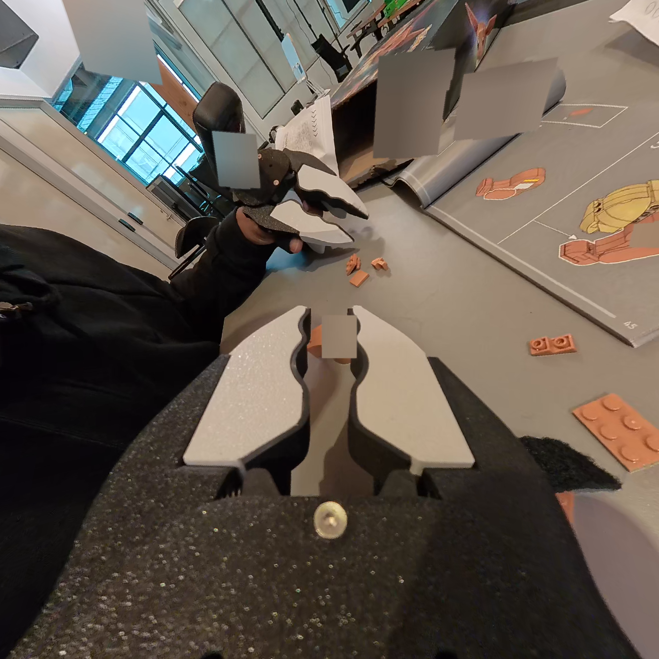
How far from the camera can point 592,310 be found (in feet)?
0.422

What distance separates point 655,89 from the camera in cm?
17.6

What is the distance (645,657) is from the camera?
0.077m

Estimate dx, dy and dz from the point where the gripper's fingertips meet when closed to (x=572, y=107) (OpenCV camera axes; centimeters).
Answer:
(18.4, -15.8, 6.5)

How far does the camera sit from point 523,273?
16.1cm

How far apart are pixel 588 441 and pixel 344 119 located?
0.566 meters

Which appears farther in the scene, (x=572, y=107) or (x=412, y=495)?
(x=572, y=107)

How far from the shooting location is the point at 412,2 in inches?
94.66

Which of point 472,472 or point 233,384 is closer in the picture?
point 472,472

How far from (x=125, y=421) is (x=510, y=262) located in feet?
1.031

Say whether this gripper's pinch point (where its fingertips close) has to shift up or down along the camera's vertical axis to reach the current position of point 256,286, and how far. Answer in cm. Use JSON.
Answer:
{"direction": "up", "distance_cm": 5.9}

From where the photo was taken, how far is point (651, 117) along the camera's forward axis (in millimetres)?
166

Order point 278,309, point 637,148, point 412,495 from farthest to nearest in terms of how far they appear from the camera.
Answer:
point 278,309, point 637,148, point 412,495

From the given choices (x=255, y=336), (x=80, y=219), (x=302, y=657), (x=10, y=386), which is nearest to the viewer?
(x=302, y=657)

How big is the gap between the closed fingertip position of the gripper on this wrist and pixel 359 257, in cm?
16.0

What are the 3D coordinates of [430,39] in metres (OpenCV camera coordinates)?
(0.110, -0.314, 0.299)

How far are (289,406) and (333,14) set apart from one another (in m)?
6.563

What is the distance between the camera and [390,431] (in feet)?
0.228

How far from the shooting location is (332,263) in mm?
319

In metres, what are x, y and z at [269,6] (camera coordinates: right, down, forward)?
(-0.890, -4.822, 4.130)

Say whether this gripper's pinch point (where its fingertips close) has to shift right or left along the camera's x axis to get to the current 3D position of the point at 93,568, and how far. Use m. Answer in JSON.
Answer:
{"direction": "left", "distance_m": 0.039}

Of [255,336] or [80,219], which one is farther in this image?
[80,219]

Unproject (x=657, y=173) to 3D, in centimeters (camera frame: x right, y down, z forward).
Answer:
(17.2, -8.2, 14.5)

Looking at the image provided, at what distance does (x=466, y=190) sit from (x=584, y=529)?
0.232 m

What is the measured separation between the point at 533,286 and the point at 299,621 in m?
0.180

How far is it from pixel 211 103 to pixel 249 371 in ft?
0.834

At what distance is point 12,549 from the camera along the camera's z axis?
6.00 inches
